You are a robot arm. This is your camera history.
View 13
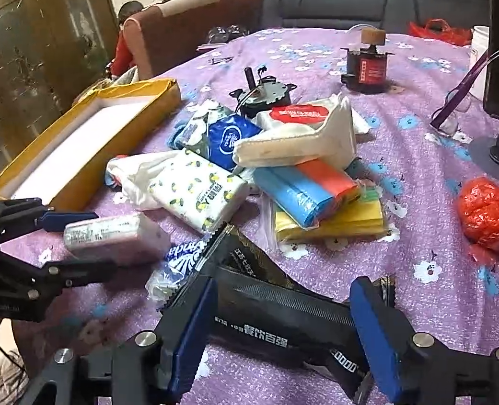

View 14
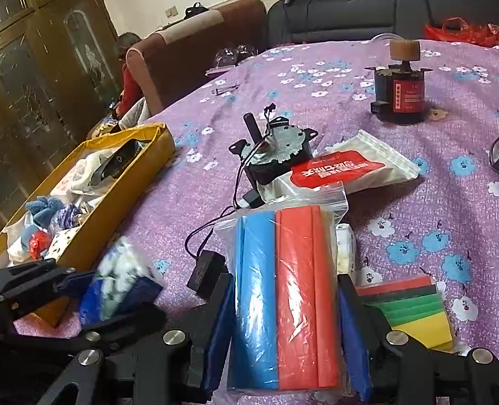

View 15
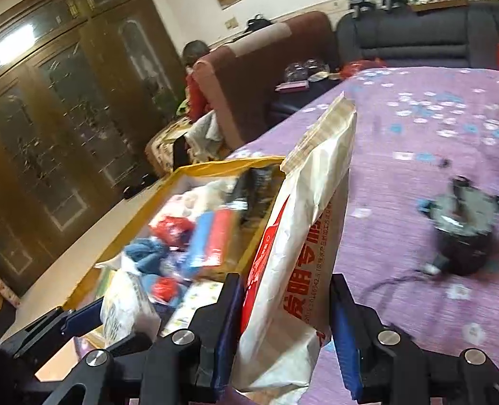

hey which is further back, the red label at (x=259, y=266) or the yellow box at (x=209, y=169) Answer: the yellow box
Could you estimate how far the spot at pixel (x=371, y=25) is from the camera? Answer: 131.1 cm
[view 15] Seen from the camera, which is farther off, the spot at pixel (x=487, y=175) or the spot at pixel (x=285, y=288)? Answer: the spot at pixel (x=487, y=175)
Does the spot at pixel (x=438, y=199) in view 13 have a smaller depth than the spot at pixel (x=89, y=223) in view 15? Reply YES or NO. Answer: YES
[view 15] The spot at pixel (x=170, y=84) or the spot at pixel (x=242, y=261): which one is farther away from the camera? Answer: the spot at pixel (x=170, y=84)
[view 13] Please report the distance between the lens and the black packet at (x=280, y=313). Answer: 14.3 cm
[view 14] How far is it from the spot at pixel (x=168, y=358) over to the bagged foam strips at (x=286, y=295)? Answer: 5.2 cm
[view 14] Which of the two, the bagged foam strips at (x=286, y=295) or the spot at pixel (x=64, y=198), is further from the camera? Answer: the spot at pixel (x=64, y=198)
